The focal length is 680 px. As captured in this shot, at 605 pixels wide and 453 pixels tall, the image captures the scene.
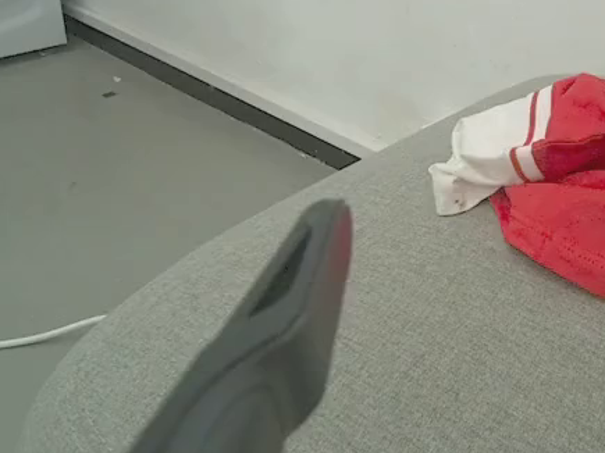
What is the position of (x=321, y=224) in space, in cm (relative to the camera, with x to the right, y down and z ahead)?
(0.3, 0.0, 9.8)

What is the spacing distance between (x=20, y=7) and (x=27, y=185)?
45.6 centimetres

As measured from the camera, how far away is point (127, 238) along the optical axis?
104.3cm

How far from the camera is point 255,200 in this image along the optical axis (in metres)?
1.10

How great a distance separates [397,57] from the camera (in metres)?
0.95

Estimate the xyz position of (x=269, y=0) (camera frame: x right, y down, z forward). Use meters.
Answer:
(-0.059, -0.354, 1.101)

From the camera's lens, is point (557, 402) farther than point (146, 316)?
No

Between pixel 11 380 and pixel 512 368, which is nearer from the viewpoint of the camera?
pixel 512 368

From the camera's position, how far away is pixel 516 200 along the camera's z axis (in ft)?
1.13

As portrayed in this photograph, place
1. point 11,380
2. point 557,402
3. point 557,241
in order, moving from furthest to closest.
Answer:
point 11,380, point 557,241, point 557,402

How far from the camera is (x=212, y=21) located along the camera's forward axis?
1239mm

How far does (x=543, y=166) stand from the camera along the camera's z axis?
1.096 ft

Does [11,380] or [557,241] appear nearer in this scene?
[557,241]

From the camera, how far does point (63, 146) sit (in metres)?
1.27

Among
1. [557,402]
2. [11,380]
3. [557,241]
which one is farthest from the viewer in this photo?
[11,380]

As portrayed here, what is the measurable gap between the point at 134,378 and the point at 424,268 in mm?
131

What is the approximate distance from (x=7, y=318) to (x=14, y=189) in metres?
0.30

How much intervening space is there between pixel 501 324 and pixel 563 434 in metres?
0.06

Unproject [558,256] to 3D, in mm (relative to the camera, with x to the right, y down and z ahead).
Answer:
(116, 16, 309)

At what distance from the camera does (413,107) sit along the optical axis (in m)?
0.97

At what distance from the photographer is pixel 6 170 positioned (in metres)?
1.21

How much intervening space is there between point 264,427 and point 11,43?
1541 mm

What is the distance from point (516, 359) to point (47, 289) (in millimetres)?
781
